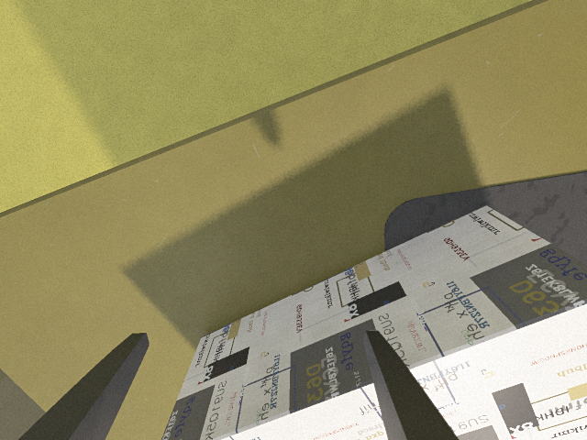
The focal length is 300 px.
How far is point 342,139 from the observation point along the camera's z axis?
0.122m

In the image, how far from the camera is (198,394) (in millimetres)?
124

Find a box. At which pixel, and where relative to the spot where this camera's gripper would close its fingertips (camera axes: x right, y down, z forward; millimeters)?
[443,318], offset (58, -2, 10)

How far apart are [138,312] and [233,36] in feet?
2.182

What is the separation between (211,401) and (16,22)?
3.006ft

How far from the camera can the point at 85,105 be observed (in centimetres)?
70.4

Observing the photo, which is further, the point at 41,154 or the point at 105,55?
the point at 41,154

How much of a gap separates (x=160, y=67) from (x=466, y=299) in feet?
2.531

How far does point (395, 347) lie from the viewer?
94 mm

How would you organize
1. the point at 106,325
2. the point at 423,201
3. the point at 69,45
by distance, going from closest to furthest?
the point at 423,201
the point at 106,325
the point at 69,45

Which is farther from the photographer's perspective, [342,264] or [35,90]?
[35,90]

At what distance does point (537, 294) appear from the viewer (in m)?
0.085

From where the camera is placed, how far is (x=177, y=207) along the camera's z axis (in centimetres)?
13.4

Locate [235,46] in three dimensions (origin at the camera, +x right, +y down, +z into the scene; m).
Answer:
(-0.128, -0.383, 0.653)

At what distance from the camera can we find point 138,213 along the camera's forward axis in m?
0.136

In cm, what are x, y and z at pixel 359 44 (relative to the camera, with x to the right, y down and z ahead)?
(14.6, -38.5, 64.9)

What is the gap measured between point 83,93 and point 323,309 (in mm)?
829

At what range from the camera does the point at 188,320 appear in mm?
160
